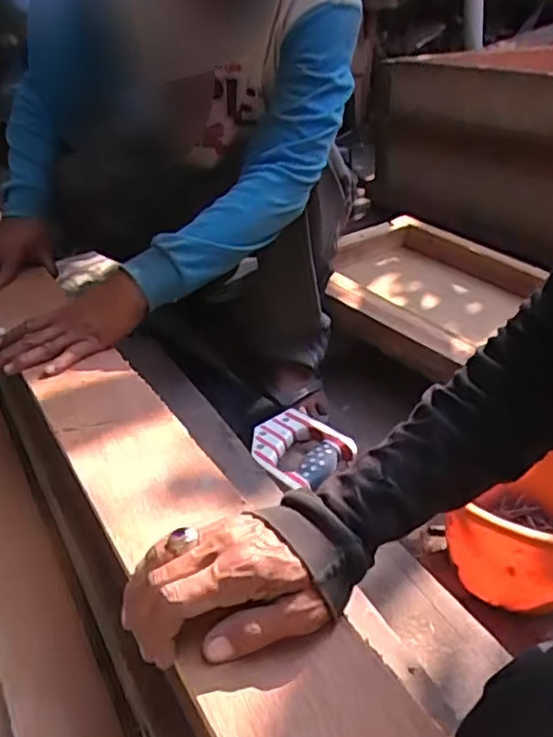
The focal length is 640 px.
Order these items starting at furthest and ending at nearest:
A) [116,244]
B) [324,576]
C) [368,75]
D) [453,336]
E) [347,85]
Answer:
[368,75] > [116,244] > [453,336] > [347,85] > [324,576]

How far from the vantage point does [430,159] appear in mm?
1601

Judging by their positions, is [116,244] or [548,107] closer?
[116,244]

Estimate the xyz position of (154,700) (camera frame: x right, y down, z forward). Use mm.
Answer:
(-77, 208, 398)

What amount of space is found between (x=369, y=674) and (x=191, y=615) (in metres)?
0.10

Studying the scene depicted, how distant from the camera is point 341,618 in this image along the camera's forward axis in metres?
0.38

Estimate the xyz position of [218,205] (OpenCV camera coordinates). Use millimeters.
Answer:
(-67, -190, 740)

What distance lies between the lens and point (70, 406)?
1.961ft

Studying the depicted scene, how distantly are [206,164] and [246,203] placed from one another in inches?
13.63

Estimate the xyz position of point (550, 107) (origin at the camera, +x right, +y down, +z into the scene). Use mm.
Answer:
(660, -629, 1536)

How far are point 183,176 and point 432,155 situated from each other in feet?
2.67

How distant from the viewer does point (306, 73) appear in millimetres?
798

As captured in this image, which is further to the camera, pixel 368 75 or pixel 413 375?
pixel 368 75

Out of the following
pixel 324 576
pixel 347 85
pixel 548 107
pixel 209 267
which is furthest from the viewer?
pixel 548 107

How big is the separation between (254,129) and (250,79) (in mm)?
71

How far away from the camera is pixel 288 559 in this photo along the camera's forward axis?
1.226 feet

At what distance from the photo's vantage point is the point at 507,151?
1.56 meters

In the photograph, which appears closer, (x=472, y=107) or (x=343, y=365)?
(x=343, y=365)

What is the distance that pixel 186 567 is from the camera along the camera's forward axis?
37.9 cm

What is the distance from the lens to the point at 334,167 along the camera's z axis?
2.920ft

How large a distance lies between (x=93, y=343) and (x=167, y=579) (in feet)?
1.25

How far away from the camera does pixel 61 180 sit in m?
1.00

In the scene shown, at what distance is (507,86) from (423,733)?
1.58 meters
